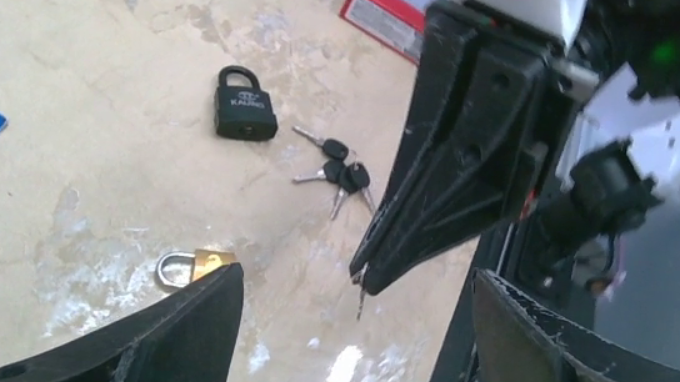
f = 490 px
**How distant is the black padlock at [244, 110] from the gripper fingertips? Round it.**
35 centimeters.

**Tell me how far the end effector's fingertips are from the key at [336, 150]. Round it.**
38 centimeters.

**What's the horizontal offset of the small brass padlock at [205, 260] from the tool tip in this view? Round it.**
Left: 13 centimeters.

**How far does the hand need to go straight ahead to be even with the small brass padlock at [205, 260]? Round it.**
14 centimeters.

